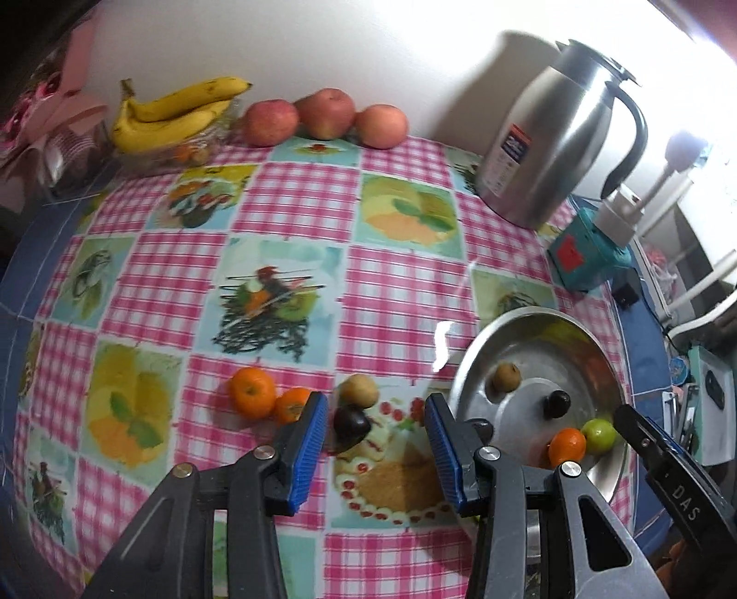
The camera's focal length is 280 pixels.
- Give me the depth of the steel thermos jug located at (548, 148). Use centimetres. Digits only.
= 22.5
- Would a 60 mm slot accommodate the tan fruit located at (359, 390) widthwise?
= Yep.
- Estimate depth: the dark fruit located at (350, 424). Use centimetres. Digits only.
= 18.1
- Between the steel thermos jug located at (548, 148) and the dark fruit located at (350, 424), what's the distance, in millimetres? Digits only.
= 341
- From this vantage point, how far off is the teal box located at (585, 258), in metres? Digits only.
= 0.254
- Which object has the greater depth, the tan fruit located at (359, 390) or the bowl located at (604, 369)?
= bowl
